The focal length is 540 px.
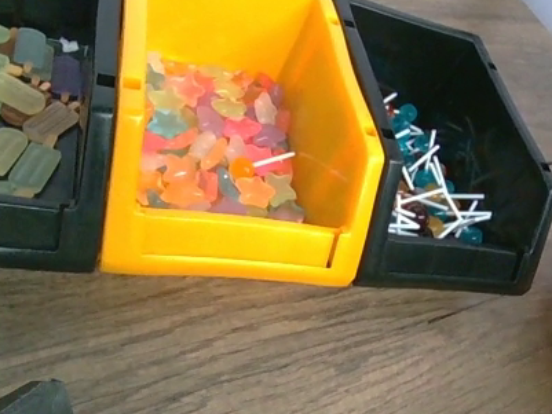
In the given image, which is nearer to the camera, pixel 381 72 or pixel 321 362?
pixel 321 362

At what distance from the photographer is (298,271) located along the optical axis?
0.256 meters

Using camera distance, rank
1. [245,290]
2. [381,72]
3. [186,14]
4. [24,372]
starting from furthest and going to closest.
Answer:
[381,72]
[186,14]
[245,290]
[24,372]

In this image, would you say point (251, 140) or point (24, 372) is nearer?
point (24, 372)

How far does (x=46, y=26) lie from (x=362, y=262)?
0.232m

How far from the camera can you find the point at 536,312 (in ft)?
1.136

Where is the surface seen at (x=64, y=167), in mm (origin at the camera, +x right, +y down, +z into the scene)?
(-107, -20, 281)

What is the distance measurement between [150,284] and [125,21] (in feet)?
0.396

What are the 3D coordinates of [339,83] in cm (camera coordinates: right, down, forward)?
(3.4, -6.6, 28.6)

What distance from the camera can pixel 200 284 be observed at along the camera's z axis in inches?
10.71

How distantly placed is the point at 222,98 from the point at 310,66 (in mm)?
57

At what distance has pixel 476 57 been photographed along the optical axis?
36.7cm

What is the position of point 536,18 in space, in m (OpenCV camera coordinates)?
(0.333, -0.242, 0.666)

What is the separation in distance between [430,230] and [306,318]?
106 millimetres

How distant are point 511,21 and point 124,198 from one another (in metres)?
0.576

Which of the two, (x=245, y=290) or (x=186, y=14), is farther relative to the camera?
(x=186, y=14)

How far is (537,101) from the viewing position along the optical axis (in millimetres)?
529

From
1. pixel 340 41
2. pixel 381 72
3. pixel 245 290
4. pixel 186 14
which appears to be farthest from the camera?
pixel 381 72

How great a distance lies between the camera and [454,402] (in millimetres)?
283

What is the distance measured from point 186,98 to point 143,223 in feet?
0.391

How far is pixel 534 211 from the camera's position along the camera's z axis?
0.303 meters

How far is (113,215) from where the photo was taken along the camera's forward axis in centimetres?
22.1

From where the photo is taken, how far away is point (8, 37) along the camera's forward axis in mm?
316
